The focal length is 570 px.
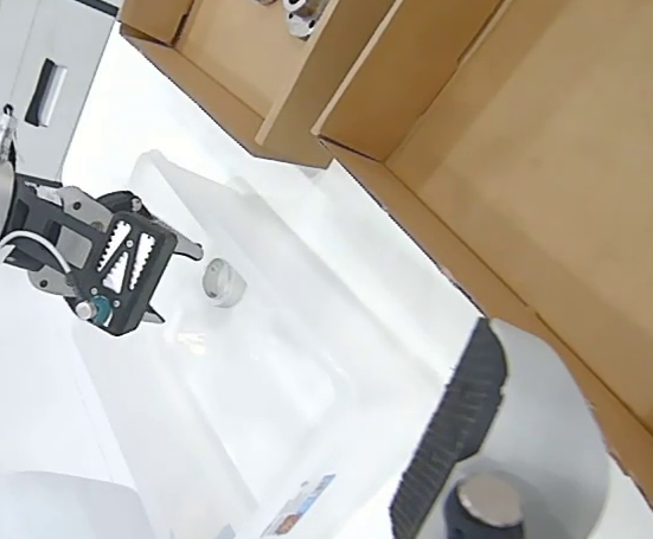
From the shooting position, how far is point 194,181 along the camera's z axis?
0.457m

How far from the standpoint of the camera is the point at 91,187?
29.21 inches

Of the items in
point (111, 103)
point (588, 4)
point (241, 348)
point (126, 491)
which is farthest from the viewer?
point (111, 103)

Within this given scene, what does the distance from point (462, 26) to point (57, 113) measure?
88.4cm

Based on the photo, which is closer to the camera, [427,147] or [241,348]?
[427,147]

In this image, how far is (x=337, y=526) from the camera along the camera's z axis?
38.8 cm

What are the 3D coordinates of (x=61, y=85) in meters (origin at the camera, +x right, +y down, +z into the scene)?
(-0.485, -0.338, 0.997)

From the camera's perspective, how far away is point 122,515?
51.3 centimetres

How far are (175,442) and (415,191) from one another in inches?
10.97

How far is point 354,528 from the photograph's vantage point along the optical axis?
1.249 feet

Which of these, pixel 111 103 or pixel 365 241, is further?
pixel 111 103

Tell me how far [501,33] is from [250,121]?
200mm

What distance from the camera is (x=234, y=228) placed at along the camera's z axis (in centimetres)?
40.4

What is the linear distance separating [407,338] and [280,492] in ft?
0.434

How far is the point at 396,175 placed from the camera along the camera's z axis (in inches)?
15.77

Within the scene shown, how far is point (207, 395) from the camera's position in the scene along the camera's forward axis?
507 mm

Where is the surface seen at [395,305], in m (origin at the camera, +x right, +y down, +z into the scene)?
(0.041, 0.025, 0.394)

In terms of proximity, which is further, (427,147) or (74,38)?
(74,38)

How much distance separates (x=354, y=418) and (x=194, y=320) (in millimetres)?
279

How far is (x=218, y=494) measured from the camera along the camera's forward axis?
445 mm

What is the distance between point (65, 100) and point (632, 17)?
96.0 centimetres

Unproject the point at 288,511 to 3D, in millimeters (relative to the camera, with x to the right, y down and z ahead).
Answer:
(-23, 142, 322)

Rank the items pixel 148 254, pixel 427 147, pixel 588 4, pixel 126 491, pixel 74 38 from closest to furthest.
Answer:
pixel 148 254
pixel 588 4
pixel 427 147
pixel 126 491
pixel 74 38
